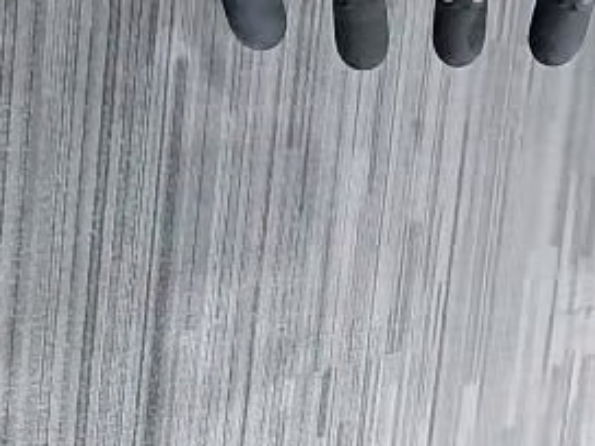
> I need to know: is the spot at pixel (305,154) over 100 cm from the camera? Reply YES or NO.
NO
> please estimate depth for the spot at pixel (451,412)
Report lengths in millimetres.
About 847 mm from the camera.
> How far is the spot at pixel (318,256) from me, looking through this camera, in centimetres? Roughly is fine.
Somewhere near 70 cm.
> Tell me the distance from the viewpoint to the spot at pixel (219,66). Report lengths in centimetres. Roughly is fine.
62 cm from the camera.
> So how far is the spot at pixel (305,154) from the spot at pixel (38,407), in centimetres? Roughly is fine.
Somewhere around 31 cm.
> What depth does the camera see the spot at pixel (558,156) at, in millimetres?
Roughly 887 mm from the viewpoint.
